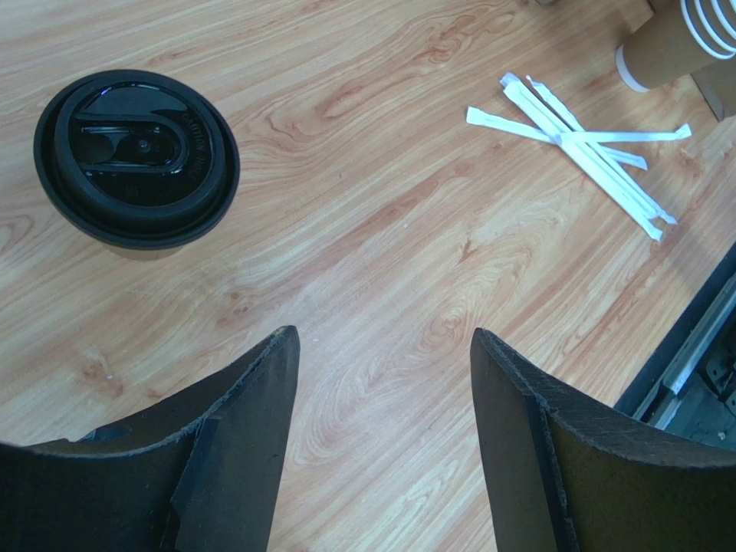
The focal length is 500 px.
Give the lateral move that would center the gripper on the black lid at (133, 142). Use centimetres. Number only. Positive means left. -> 11.7
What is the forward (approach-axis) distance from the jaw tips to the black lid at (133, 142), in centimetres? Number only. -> 11.1
